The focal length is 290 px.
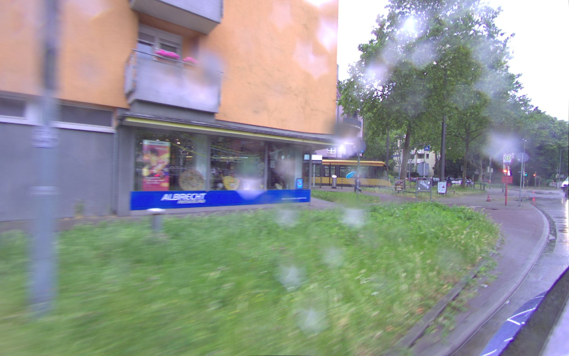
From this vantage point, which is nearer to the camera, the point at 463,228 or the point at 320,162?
the point at 463,228

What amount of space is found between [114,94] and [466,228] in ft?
32.3

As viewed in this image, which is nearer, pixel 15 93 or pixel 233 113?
pixel 15 93

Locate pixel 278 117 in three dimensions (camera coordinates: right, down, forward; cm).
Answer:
(-9, -227, 1208)

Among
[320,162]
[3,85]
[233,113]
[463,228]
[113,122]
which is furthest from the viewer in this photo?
[320,162]

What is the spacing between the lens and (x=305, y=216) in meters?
6.40

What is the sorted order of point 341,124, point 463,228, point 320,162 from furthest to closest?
point 341,124 > point 320,162 > point 463,228

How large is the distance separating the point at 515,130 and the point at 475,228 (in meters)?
31.0

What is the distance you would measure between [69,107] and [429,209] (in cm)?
1137

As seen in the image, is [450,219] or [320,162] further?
[320,162]

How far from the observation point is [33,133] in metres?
7.46

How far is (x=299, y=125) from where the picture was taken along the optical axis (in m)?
12.8

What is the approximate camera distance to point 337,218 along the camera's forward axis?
6.90 m

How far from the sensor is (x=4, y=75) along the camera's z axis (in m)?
7.07

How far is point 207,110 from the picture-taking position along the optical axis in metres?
9.14

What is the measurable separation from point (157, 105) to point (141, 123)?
0.70m

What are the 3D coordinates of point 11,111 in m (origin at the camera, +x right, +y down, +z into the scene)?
(-6.88, -1.55, 7.51)

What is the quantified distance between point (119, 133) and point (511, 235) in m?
11.1

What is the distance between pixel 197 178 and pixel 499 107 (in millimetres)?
36831

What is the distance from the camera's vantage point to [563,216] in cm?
1244

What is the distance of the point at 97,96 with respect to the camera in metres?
8.25

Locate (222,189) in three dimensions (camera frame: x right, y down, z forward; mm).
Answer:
(-2402, 595, 12149)

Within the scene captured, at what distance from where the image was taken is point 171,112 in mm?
8619
